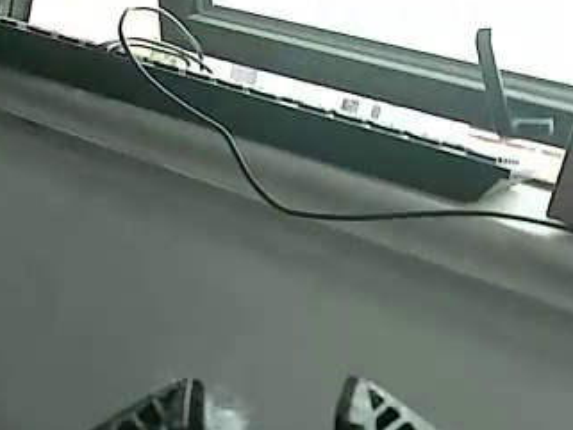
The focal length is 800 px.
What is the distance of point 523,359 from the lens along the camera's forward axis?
375mm

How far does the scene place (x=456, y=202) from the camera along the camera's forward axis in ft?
1.184

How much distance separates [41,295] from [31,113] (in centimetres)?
12.8

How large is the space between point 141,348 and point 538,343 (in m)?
0.241

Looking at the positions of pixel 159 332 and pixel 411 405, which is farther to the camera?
pixel 159 332

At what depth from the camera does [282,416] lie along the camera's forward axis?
1.473 feet

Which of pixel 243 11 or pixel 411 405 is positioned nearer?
pixel 411 405

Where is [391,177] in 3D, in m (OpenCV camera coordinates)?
(0.049, -0.017, 0.375)

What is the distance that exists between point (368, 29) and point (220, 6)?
0.166 meters

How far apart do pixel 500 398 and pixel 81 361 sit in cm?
27.5

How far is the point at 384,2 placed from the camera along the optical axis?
0.740 meters

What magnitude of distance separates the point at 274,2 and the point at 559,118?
0.979ft

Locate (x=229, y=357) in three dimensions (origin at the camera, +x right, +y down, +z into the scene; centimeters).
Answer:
(-3.3, 8.3, 46.2)

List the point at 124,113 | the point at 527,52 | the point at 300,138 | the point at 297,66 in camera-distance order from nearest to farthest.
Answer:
1. the point at 300,138
2. the point at 124,113
3. the point at 527,52
4. the point at 297,66

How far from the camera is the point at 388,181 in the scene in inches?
14.80

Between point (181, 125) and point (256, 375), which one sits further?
point (256, 375)

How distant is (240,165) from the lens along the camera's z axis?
1.211 feet

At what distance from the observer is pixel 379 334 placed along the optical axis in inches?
16.20

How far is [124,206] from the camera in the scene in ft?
1.587

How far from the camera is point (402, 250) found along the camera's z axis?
14.49 inches

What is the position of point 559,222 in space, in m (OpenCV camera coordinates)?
(0.114, 0.003, 0.341)

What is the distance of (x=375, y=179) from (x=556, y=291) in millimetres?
93

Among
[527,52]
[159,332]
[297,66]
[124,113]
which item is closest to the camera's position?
[124,113]
